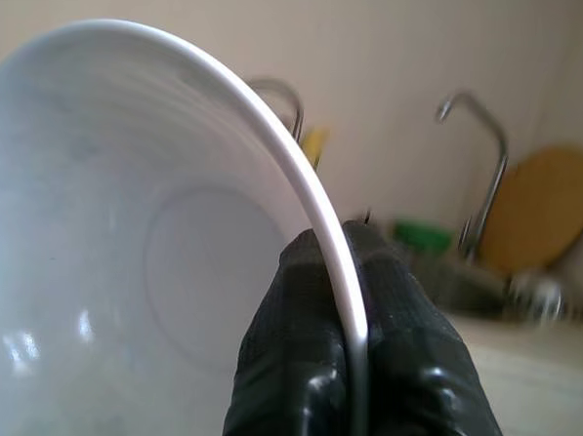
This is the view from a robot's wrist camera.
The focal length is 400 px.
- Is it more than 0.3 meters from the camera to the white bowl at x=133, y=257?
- no
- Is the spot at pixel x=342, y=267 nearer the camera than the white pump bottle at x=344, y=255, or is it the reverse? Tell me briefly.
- This image doesn't seem to have a white pump bottle in it.
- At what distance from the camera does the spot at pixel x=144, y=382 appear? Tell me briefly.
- 0.134 meters or so.
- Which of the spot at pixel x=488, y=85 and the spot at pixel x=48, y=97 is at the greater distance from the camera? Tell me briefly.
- The spot at pixel x=488, y=85 sits farther back.
